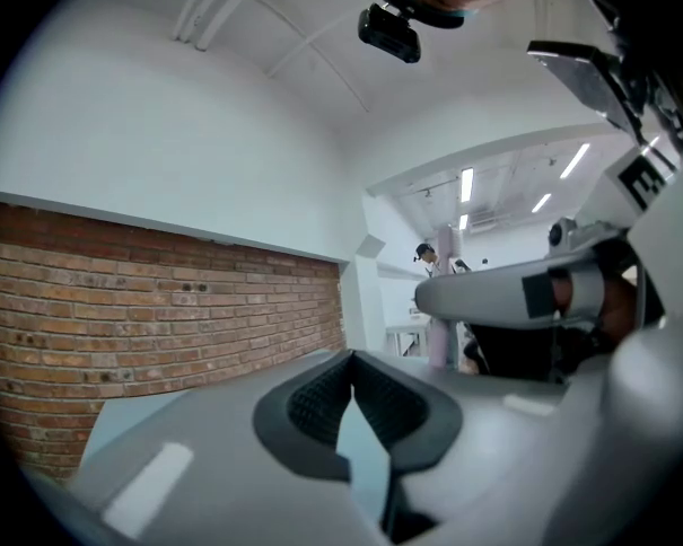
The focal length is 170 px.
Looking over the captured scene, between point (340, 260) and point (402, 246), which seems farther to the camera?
point (402, 246)

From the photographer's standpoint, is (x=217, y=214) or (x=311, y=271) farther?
(x=311, y=271)

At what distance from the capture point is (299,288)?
44.33 inches

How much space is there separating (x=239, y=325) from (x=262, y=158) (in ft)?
3.178

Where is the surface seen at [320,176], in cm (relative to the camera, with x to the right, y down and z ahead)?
(-18.4, -81.5, 131.1)

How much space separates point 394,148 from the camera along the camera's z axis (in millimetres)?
1313

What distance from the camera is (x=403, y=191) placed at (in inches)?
117.25

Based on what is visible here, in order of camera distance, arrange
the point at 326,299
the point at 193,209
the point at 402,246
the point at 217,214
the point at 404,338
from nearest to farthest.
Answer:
the point at 193,209 < the point at 217,214 < the point at 326,299 < the point at 404,338 < the point at 402,246

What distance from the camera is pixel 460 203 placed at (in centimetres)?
366.3

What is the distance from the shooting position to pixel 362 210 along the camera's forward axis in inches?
55.06

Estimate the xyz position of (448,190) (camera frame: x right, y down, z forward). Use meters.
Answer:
(2.255, -1.740, 2.990)

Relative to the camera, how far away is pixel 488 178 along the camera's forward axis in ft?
8.965

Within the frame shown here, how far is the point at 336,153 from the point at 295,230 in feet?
4.101

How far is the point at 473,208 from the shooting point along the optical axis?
398.6cm

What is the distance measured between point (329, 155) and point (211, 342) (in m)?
1.795

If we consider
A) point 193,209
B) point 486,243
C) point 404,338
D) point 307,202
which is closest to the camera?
point 193,209

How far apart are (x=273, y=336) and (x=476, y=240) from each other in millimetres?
5938

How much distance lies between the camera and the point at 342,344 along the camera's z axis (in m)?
1.364

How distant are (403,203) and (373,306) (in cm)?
284.7

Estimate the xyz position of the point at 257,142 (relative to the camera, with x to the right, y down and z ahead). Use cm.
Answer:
(-52.9, -81.3, 84.4)

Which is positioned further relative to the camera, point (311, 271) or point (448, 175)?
point (448, 175)

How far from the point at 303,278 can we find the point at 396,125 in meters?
1.689

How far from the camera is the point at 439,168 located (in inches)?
47.25
